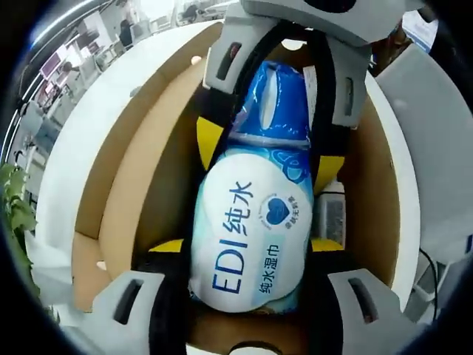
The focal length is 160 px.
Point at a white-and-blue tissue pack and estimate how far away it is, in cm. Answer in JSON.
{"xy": [253, 218], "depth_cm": 9.1}
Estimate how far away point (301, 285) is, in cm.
7.6
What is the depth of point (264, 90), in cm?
14.3
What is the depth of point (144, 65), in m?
0.34
